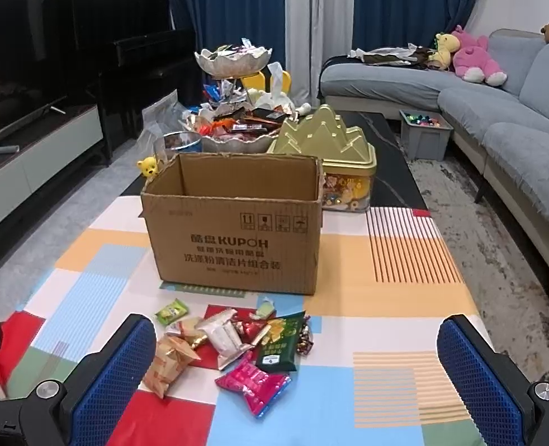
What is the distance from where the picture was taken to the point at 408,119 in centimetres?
177.2

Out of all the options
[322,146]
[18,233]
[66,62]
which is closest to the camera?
[322,146]

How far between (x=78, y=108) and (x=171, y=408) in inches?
74.34

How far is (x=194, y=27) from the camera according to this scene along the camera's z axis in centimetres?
249.5

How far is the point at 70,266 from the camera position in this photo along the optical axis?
53.3 cm

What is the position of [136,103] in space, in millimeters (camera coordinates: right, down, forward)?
(-947, -804, 2114)

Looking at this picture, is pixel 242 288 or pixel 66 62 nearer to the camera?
pixel 242 288

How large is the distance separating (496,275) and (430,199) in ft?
1.739

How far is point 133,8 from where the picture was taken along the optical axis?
2017 millimetres

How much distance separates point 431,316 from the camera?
42.5 centimetres

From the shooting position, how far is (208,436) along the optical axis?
303 millimetres

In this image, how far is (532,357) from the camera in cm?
71.1

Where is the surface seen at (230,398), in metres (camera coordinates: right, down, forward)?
(-0.051, 0.193, 0.343)

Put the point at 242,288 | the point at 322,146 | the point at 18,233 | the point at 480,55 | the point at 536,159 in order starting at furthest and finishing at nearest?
the point at 480,55, the point at 18,233, the point at 536,159, the point at 322,146, the point at 242,288

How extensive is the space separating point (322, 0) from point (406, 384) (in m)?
2.739

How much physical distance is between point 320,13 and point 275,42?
1.427ft

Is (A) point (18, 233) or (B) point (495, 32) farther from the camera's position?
(B) point (495, 32)

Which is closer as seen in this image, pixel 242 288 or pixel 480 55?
pixel 242 288

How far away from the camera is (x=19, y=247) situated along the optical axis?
4.088 feet

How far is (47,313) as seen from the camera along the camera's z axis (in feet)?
1.434

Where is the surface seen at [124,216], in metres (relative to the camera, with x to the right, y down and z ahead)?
(-0.308, -0.012, 0.664)

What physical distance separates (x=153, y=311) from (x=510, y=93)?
2.420 m

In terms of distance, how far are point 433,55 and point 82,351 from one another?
2.651 meters
